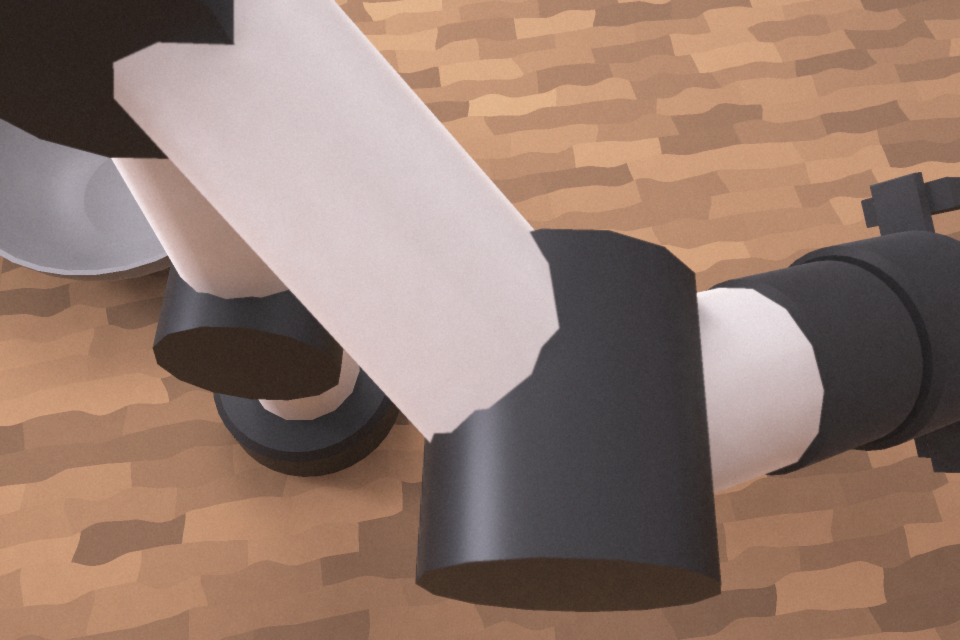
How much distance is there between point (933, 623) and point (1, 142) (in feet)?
1.955

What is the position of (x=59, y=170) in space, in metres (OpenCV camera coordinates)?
(-0.270, -0.096, 0.563)

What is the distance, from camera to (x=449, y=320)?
0.207m

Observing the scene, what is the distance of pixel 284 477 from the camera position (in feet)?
1.582

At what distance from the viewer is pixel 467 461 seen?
8.18 inches

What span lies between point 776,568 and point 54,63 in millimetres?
407

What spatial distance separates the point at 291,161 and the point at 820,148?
47.0 cm

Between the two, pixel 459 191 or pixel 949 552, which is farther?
pixel 949 552

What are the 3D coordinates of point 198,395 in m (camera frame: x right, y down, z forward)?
(-0.162, 0.043, 0.504)

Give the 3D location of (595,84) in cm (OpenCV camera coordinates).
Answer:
(8.0, -16.2, 60.6)

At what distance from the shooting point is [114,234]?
548mm

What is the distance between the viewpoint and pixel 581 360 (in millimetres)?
209

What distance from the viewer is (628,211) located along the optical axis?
559mm

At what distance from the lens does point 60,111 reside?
222 mm

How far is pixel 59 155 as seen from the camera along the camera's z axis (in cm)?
56.5

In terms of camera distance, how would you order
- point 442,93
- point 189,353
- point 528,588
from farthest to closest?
point 442,93 → point 189,353 → point 528,588

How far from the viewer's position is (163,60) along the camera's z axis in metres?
0.200

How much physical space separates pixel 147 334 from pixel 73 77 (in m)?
0.334

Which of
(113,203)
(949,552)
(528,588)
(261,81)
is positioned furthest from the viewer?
(113,203)

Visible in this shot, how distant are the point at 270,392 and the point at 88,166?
275 mm

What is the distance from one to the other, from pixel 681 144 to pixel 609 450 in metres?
0.423

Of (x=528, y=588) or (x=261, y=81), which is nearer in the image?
(x=261, y=81)
